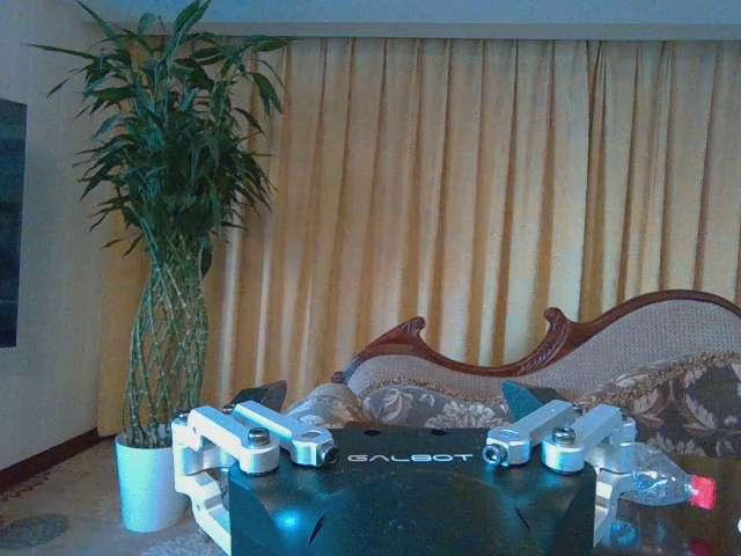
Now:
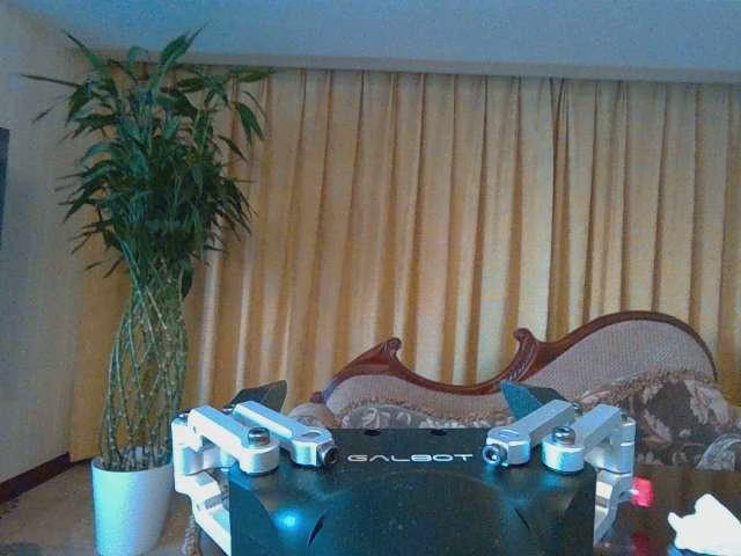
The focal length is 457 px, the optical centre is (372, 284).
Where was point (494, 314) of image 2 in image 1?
[523, 293]
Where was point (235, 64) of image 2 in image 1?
[254, 33]
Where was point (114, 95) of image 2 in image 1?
[129, 67]
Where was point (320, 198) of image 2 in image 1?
[341, 173]
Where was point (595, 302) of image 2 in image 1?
[632, 281]
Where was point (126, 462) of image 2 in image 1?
[149, 439]
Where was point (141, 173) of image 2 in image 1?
[158, 147]
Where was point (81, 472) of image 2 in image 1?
[109, 446]
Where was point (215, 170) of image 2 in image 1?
[233, 144]
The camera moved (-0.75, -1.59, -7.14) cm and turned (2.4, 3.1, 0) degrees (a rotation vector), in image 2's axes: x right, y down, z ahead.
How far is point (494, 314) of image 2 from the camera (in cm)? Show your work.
In image 1: (523, 293)
Lens distortion: small
Corrected for the turn = (523, 293) rotated by (-2.4, -3.1, 0) degrees = (496, 312)
Parallax in x = 496 - 494 = 2 px, too small to triangulate
Estimated depth ≈ 248.6 cm
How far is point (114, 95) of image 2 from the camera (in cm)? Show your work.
In image 1: (129, 67)
Lens distortion: small
Corrected for the turn = (129, 67) rotated by (-2.4, -3.1, 0) degrees = (101, 84)
Parallax in x = 101 - 114 = -13 px
Pixels from centre = 101 - 372 = -271 px
Depth = (focal length * move right - pixels from centre * move ahead) / parallax = (457 * (-0.75) - (-271) * (-7.14)) / (-13) = (-342.75 - 1934.94) / (-13) = -2277.69 / (-13) = 175.2 cm
